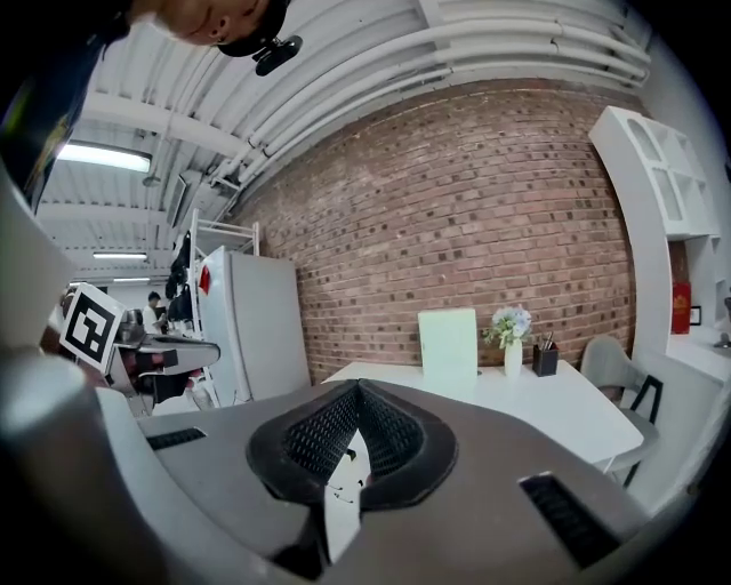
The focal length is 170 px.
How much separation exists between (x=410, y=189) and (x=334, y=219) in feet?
1.765

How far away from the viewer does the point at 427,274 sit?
0.869 meters

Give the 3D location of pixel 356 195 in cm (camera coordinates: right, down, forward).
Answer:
(-4.7, -61.6, 103.5)

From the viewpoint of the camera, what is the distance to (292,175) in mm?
1319

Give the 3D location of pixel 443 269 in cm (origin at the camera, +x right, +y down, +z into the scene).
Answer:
(40.4, -11.3, 83.0)

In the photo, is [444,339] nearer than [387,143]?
Yes

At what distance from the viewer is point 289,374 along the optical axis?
1.053 m

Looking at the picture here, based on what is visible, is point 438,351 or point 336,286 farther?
point 336,286

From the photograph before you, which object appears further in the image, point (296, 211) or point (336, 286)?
point (296, 211)

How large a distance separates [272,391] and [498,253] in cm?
146.7

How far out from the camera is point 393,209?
3.056 feet

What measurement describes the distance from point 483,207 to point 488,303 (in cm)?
47.8

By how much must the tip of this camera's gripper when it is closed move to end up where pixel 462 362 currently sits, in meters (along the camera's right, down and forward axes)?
(0.434, 0.260, 0.560)

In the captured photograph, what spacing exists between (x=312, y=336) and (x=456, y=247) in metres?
1.134

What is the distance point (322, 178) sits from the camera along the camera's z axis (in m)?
1.160

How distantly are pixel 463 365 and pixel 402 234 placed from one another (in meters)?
0.719

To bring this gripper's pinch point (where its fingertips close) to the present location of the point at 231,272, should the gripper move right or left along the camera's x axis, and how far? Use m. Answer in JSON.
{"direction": "left", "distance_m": 0.705}

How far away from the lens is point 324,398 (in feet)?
0.260

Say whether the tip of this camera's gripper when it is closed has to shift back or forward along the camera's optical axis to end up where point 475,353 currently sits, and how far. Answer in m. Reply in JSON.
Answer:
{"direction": "forward", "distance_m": 0.530}

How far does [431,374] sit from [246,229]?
181.0 cm

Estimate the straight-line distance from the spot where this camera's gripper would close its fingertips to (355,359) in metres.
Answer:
1.066

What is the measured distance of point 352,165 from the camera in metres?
1.038

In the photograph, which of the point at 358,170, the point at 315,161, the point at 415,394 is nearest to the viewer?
the point at 415,394

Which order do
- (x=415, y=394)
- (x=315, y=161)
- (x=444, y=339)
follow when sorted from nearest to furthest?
(x=415, y=394), (x=444, y=339), (x=315, y=161)

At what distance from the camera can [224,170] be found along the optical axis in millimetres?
1227

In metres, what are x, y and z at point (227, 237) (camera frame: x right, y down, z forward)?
(-1.216, -0.484, 1.273)

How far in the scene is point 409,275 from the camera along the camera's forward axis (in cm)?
91.5
